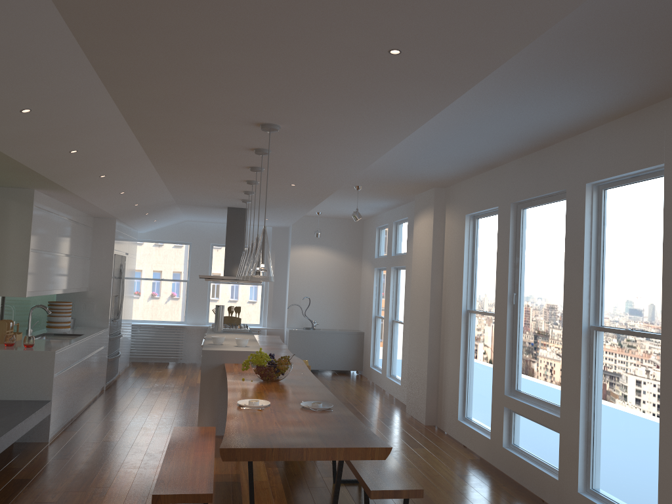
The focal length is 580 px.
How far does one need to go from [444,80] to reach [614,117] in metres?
1.66

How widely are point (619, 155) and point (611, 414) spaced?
1.68 meters

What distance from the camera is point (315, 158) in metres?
4.61

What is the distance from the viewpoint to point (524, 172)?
4941 millimetres

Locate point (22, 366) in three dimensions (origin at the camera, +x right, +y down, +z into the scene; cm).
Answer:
(-280, 102, 520)

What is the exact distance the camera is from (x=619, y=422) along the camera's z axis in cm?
371

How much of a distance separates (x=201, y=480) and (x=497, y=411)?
113 inches

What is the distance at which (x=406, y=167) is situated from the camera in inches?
223

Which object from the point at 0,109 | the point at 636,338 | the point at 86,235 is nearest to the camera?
the point at 0,109

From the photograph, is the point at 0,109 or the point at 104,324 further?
the point at 104,324

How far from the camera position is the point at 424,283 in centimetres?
686

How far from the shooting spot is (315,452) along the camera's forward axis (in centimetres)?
297

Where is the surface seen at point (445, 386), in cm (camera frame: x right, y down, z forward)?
(120, 147, 636)

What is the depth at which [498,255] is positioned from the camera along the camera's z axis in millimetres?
5323

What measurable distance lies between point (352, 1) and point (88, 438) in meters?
4.88

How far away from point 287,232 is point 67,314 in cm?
460

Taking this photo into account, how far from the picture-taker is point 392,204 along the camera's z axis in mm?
8262

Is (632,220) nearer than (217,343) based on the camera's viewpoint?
Yes

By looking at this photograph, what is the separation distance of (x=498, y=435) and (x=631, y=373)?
177cm

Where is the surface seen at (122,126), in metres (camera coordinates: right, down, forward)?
(-1.41, -0.83, 3.84)

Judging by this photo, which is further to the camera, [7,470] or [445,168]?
[445,168]

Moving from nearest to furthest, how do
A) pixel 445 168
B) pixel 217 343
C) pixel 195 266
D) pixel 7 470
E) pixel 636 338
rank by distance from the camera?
pixel 636 338 < pixel 7 470 < pixel 445 168 < pixel 217 343 < pixel 195 266

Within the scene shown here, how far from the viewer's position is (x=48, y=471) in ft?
14.6
